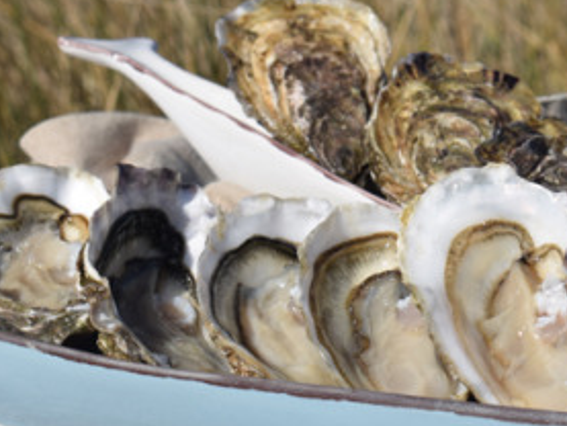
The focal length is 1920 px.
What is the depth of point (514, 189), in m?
0.659
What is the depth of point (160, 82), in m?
0.838
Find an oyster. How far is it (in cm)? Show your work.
Location: (500, 287)
Endpoints: (457, 171), (545, 408)
Apparent size = √((545 - 457)² + (408 - 171)²) = 253 px
Actual size ≈ 8.5 cm
Distance from the camera = focal length × actual size / apparent size = 1920 × 8.5 / 253 = 64.5 cm
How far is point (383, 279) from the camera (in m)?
0.673
